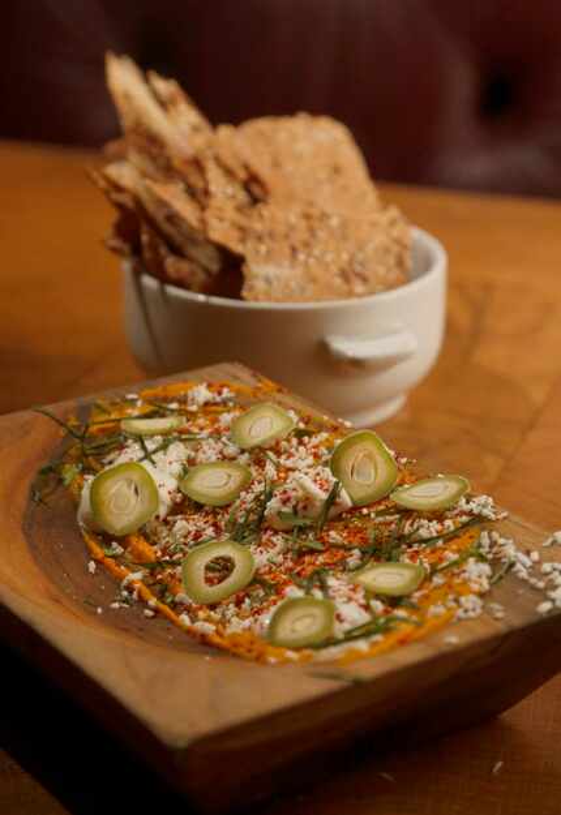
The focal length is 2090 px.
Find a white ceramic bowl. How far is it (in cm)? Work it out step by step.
Location: (302, 335)
Opposite edges: (127, 330), (440, 340)
Size in the image = sqrt((440 - 127)^2 + (340 - 330)^2) = 313 px
True size ≈ 11.5 cm
Distance from the camera = focal length * true size / size in the image = 2090 * 11.5 / 313 = 76.8 cm
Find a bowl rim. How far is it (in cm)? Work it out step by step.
Location: (316, 304)
Opposite edges: (144, 283), (444, 270)
Size in the image = sqrt((444 - 144)^2 + (283 - 270)^2) = 300 px
True size ≈ 11.5 cm
Distance from the camera = focal length * true size / size in the image = 2090 * 11.5 / 300 = 80.1 cm
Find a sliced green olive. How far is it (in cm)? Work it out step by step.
Location: (432, 493)
Opposite edges: (392, 500), (469, 487)
Size in the image = sqrt((469 - 392)^2 + (500 - 487)^2) = 78 px
True size ≈ 2.3 cm
Distance from the camera = focal length * true size / size in the image = 2090 * 2.3 / 78 = 61.6 cm
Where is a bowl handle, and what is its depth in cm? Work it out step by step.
Location: (373, 348)
Opposite edges: (328, 350), (418, 346)
Size in the image = sqrt((418 - 328)^2 + (350 - 346)^2) = 90 px
True size ≈ 3.3 cm
Distance from the camera = focal length * true size / size in the image = 2090 * 3.3 / 90 = 76.6 cm
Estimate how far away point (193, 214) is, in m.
0.764
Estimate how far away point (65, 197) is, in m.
1.044
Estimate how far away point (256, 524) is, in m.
0.629
